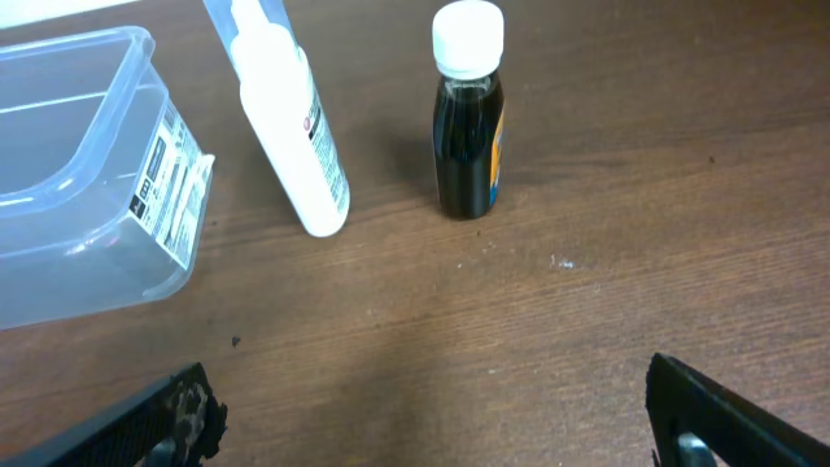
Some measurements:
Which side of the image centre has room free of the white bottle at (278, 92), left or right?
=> right
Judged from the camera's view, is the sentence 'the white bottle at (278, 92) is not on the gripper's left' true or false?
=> false
